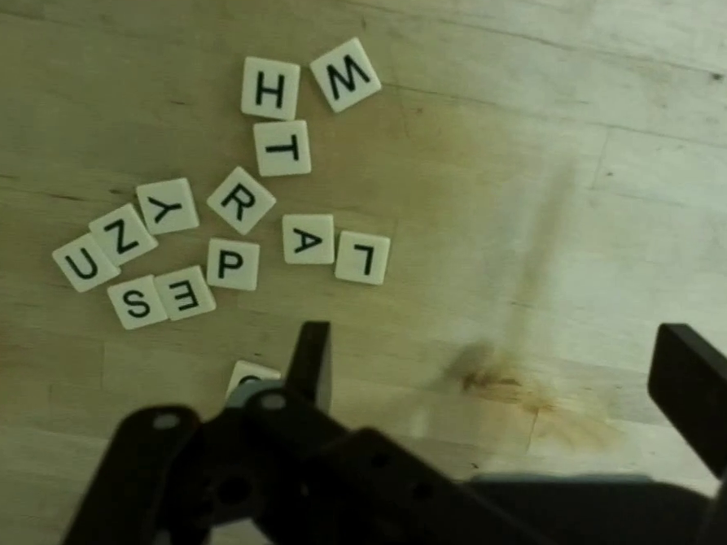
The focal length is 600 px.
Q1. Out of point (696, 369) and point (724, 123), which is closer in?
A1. point (696, 369)

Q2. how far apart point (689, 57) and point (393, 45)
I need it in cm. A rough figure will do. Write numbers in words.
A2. ten centimetres

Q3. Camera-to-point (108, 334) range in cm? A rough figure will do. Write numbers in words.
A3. twenty-four centimetres

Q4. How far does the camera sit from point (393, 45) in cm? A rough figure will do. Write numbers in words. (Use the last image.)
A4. twenty-one centimetres

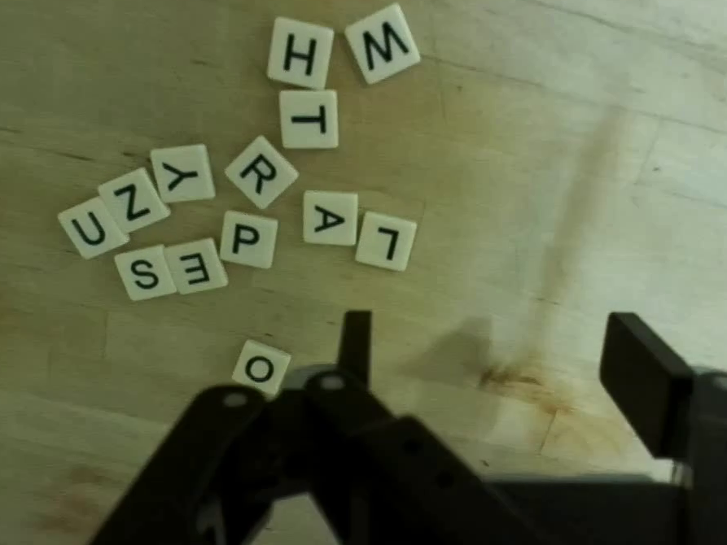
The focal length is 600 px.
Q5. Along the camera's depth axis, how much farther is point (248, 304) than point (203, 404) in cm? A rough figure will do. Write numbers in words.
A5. twelve centimetres

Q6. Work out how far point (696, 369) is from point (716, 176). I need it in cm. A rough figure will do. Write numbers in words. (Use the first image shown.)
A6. eleven centimetres

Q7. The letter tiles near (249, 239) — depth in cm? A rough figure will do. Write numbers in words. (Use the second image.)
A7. twenty-two centimetres

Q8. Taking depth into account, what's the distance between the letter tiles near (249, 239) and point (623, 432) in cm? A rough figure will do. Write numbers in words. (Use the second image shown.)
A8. seventeen centimetres

